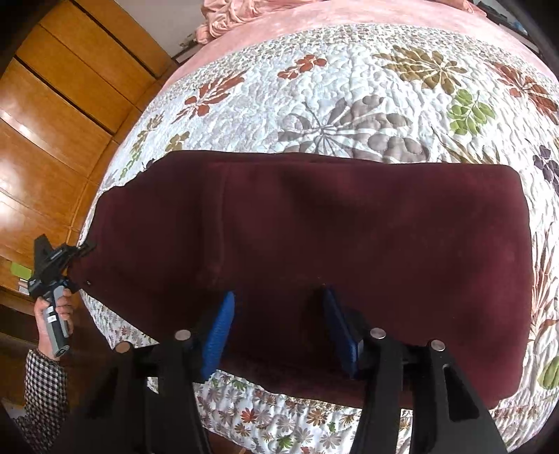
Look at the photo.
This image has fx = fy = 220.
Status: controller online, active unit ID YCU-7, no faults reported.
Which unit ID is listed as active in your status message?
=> The active unit ID is YCU-7.
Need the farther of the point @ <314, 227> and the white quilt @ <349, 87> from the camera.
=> The white quilt.
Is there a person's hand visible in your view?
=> Yes, a hand is visible at the left edge.
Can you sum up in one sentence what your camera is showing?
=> A dark maroon piece of fabric lies across a white floral bedcover, with my gripper's fingers over it and another gripper at its left end.
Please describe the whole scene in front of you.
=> A dark maroon cloth item is laid out on a white cover printed with flowers and leaves, with some pink fabric along the top. My two dark blue gripper fingers reach in from the bottom. On the left, a hand holds another gripper at the end of the maroon fabric, with wooden surfaces behind it.
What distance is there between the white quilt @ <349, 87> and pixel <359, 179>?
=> 16.6 cm.
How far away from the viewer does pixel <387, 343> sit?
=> 6.8 cm.
